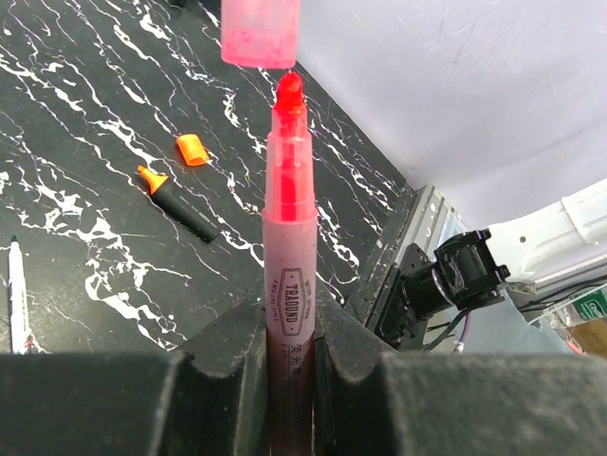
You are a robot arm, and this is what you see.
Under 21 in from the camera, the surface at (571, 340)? No.
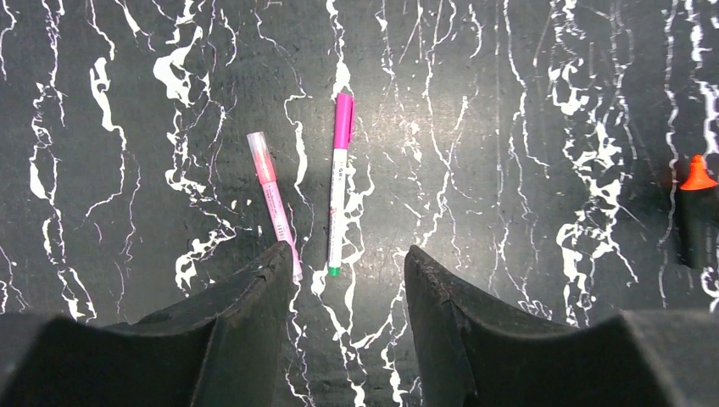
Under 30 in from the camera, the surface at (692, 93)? Yes.
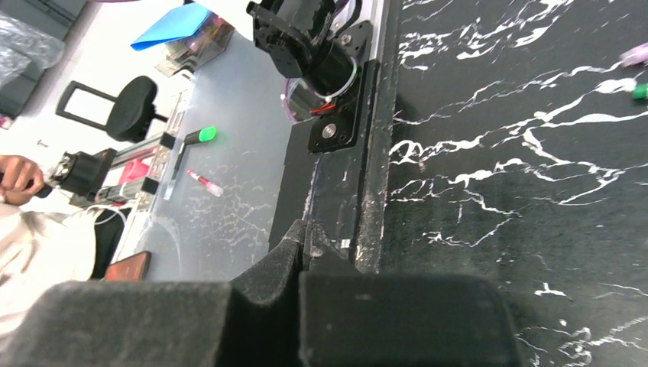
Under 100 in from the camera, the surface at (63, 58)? Yes.
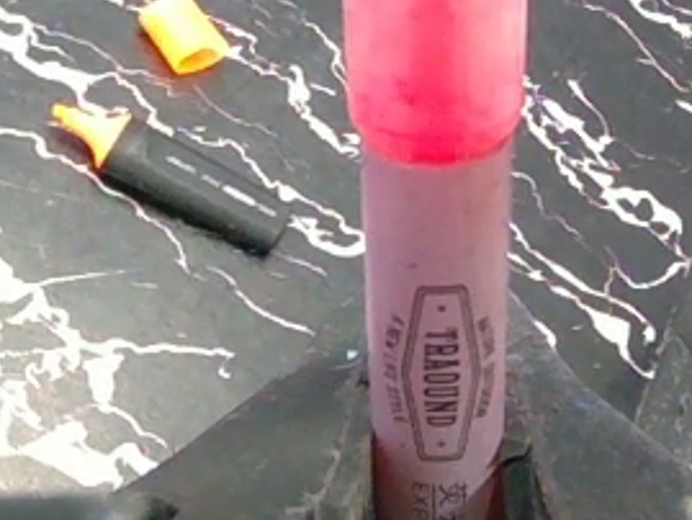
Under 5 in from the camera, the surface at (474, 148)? Yes.
